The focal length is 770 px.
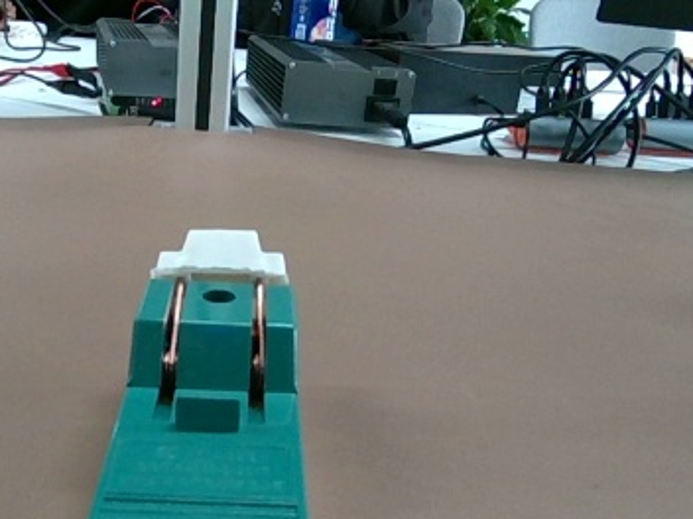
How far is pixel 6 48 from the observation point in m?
0.944

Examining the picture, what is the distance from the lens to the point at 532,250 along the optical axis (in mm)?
414

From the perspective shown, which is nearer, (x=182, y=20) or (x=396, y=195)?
(x=396, y=195)

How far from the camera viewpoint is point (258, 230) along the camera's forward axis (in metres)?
0.388

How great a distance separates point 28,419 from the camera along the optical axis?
0.683 ft

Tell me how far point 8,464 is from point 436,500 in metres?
0.113

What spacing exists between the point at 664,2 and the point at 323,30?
401 mm

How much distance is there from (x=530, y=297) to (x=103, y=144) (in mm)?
316

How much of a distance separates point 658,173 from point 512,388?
16.34 inches

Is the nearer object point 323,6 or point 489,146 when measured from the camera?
point 489,146

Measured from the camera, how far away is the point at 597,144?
27.22 inches

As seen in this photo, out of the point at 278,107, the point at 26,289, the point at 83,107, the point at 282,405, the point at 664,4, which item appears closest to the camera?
the point at 282,405

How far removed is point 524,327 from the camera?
1.044ft

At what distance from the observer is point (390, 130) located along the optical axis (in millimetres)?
693

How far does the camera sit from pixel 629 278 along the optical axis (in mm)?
392

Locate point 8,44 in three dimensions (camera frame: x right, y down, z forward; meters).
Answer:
(-0.442, -0.284, 0.960)

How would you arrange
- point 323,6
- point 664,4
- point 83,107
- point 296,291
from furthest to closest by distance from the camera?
point 323,6 > point 664,4 > point 83,107 > point 296,291

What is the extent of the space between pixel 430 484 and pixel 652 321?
0.172m

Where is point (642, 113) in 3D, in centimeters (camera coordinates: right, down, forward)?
(27.3, -13.6, 75.8)

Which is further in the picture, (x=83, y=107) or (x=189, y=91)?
(x=83, y=107)

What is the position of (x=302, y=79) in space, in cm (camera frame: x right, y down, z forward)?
(-4.0, -15.4, 66.3)

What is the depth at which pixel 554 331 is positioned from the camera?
0.318 metres

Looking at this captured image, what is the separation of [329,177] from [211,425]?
35.0 cm
